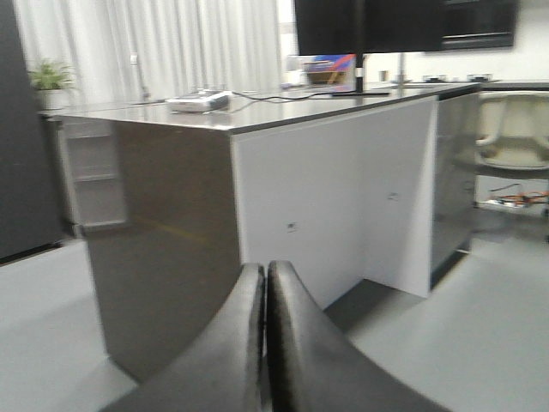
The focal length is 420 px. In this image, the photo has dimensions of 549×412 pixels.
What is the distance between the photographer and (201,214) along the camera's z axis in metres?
1.011

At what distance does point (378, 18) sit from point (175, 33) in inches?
113.18

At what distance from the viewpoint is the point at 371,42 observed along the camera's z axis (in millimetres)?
1671

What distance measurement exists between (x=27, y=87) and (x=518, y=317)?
2.705 metres

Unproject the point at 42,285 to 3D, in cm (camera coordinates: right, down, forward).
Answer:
(-113.8, 51.0, 218.8)

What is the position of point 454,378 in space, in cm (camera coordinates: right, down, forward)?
(62.1, 63.3, 140.8)

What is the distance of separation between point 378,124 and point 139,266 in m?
1.187

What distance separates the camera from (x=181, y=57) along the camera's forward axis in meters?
4.170

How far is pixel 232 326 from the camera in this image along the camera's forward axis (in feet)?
0.272

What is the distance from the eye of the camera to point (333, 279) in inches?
73.24

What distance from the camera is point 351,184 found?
1.883 meters

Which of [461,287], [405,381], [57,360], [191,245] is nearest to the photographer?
[191,245]

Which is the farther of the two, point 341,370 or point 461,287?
point 461,287

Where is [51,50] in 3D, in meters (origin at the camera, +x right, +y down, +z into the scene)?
(-1.616, -1.023, 3.234)

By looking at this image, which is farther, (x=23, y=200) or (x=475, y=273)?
(x=23, y=200)

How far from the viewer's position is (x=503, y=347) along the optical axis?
60.99 inches

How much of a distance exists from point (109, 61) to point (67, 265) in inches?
75.53

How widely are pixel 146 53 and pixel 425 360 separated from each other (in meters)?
3.387

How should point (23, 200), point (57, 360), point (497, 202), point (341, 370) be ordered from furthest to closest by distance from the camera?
point (497, 202)
point (23, 200)
point (57, 360)
point (341, 370)

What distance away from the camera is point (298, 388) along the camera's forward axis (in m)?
0.064

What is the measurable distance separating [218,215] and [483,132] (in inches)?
84.79

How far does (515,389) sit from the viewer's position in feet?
4.401

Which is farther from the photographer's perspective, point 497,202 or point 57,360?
point 497,202
